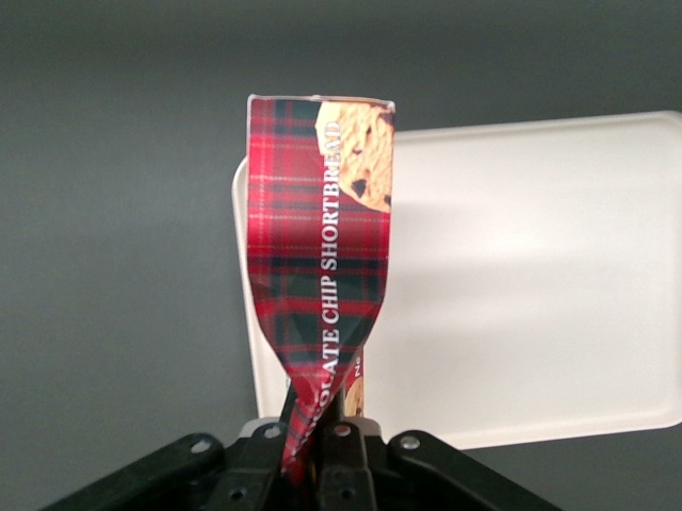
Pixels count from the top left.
From the look of it, the spot at pixel x=549, y=122 is 0.298 meters from the camera.
Of the two, the box located at x=320, y=256 and the tray located at x=523, y=277, the one nearest the camera is the box.
The distance between the camera and the spot at pixel x=101, y=454 comes out to 0.314 meters.
Of the spot at pixel x=364, y=312 and the spot at pixel x=447, y=126, the more distant from the viewpoint is the spot at pixel x=447, y=126.
